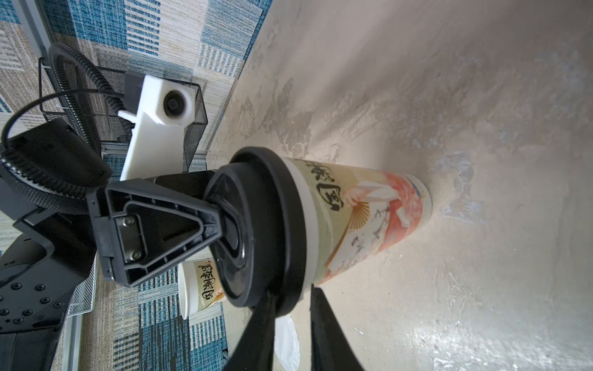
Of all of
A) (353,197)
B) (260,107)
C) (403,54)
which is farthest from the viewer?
(260,107)

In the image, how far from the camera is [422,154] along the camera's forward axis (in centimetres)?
20.3

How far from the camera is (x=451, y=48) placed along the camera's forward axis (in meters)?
0.182

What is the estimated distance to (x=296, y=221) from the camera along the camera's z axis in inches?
3.67

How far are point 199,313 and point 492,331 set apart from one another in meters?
0.851

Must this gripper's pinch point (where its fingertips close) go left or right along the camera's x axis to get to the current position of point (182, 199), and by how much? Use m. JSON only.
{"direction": "left", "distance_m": 0.070}

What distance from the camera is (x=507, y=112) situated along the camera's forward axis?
0.154 meters

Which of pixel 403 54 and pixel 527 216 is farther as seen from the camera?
pixel 403 54

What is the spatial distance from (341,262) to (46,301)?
26.4 cm

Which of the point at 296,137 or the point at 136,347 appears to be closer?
the point at 296,137

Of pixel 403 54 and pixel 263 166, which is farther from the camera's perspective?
pixel 403 54

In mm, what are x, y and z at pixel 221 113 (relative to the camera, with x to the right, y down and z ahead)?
(-243, -220, 707)

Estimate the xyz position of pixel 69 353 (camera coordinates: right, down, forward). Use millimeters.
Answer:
(-598, 424, 556)

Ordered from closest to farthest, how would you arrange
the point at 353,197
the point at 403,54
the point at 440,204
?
1. the point at 353,197
2. the point at 440,204
3. the point at 403,54

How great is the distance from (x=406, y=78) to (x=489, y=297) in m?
0.194

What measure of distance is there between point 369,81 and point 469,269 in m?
0.203

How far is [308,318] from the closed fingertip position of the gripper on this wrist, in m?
0.303

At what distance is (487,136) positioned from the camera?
0.537 feet

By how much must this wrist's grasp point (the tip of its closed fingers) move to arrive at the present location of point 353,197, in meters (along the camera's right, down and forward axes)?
(0.036, -0.043, 0.029)

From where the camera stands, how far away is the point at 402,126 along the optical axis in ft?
0.713

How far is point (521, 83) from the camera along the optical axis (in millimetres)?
149

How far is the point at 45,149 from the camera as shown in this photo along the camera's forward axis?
170 mm

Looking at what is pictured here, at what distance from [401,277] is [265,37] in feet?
1.581

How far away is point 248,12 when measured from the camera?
47.3 cm

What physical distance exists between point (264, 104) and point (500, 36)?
381mm

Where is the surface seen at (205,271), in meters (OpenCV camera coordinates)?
(-0.148, 0.138, 0.353)

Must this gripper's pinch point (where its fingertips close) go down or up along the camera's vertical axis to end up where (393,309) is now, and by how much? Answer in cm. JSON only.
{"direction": "down", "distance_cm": 7.9}
